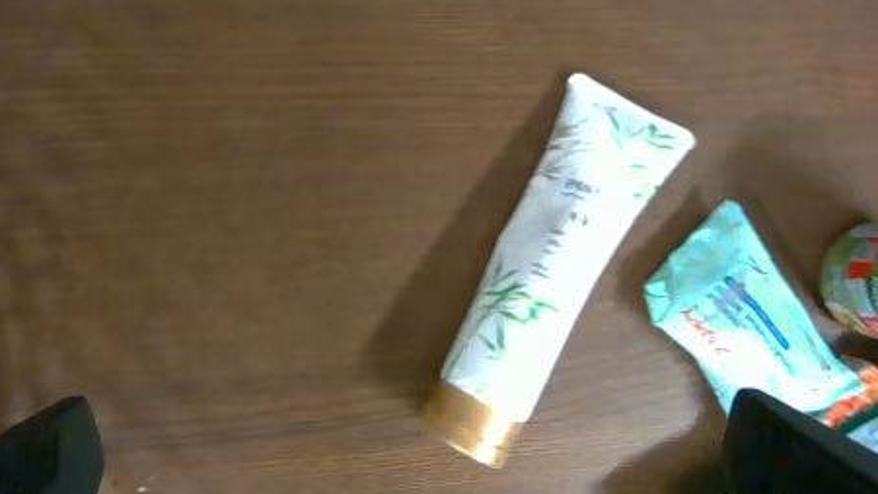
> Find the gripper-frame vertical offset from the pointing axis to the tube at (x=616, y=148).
5.2 cm down
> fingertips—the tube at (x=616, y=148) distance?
28.1 cm
